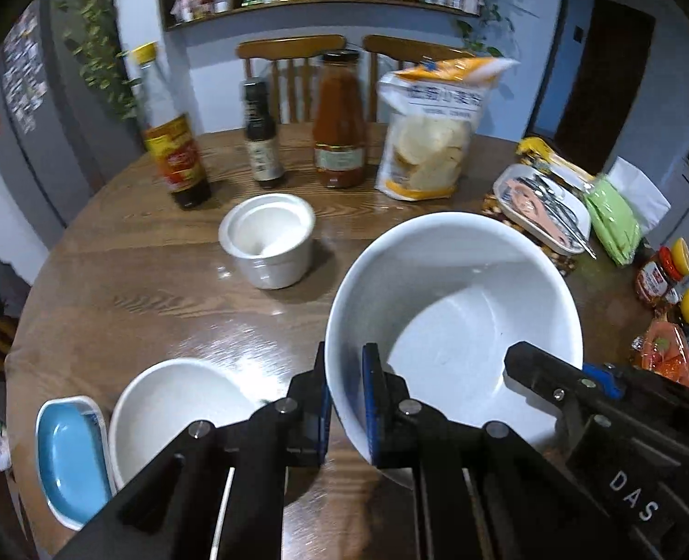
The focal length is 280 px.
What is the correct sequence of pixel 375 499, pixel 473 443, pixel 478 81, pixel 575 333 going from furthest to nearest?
pixel 478 81
pixel 375 499
pixel 575 333
pixel 473 443

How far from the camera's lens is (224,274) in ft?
0.96

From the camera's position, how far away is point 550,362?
0.307 feet

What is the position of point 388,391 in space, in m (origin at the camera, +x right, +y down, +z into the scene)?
(0.014, 0.036, 0.087)

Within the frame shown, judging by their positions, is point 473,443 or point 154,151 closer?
point 473,443

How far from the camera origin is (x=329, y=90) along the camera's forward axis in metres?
0.27

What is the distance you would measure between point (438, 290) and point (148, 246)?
1.198ft

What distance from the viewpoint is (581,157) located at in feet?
6.89

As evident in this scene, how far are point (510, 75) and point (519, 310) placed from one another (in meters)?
1.47

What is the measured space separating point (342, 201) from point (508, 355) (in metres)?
0.29

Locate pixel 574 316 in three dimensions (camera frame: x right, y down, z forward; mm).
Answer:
(107, 17, 99)

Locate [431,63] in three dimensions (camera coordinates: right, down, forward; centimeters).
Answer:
(9.6, -24.3, 23.8)

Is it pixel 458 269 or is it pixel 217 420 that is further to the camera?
pixel 217 420

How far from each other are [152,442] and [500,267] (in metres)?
0.27

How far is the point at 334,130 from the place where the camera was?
300mm

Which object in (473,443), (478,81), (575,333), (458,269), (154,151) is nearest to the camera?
(473,443)

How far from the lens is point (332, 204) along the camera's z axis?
0.36 metres

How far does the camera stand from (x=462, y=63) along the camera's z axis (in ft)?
0.76

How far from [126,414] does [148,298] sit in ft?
0.53

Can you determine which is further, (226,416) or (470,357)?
(226,416)

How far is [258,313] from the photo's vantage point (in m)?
0.27

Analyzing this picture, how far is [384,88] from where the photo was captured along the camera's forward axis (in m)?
0.25

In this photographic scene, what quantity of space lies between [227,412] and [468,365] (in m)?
0.17
